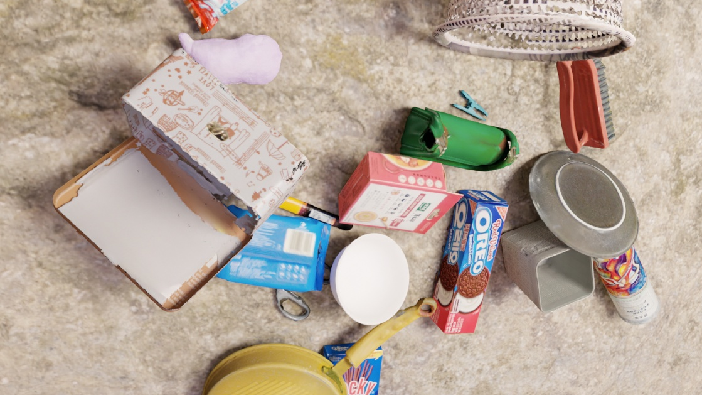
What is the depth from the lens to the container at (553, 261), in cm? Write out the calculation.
Opposite edges: (512, 229), (579, 299)
Physical size parallel to the image plane ≈ 14.3 cm
Size in the image = √((579 − 512)² + (299 − 229)²) = 97 px
Focal length ≈ 580 px
Distance = focal length × physical size ÷ size in the image = 580 × 14.3 ÷ 97 = 85.5 cm
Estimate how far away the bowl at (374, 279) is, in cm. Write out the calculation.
Opposite edges: (369, 233), (369, 325)
Physical size parallel to the image plane ≈ 12.3 cm
Size in the image = 325 − 233 = 92 px
Distance = focal length × physical size ÷ size in the image = 580 × 12.3 ÷ 92 = 77.5 cm
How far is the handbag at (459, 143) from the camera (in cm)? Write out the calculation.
Opposite edges: (404, 128), (518, 154)
Physical size parallel to the image plane ≈ 14.9 cm
Size in the image = √((518 − 404)² + (154 − 128)²) = 117 px
Distance = focal length × physical size ÷ size in the image = 580 × 14.9 ÷ 117 = 73.9 cm
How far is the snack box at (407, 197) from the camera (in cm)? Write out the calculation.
Opposite edges: (344, 185), (458, 200)
Physical size parallel to the image plane ≈ 14.8 cm
Size in the image = √((458 − 344)² + (200 − 185)²) = 115 px
Distance = focal length × physical size ÷ size in the image = 580 × 14.8 ÷ 115 = 74.6 cm
